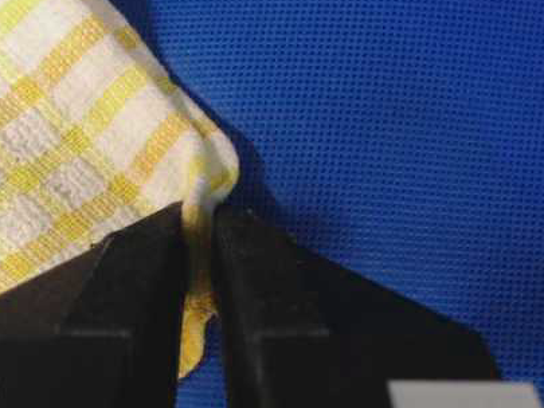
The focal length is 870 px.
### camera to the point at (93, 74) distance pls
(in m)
0.177

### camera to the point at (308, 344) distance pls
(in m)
0.087

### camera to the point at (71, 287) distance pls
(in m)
0.103

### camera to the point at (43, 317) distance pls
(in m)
0.092

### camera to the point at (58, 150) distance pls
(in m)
0.178

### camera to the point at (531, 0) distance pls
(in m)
0.185

